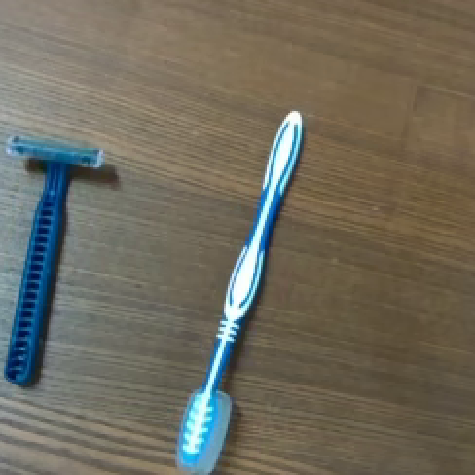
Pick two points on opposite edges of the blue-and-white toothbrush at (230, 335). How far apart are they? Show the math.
Physical size ~ 18.7 cm
Edge pixels: (191, 472), (294, 111)
Size in the image = sqrt((294 - 191)**2 + (472 - 111)**2) = 375 px
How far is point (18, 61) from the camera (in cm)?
32.0
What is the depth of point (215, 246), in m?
0.32
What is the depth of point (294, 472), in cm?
29.8
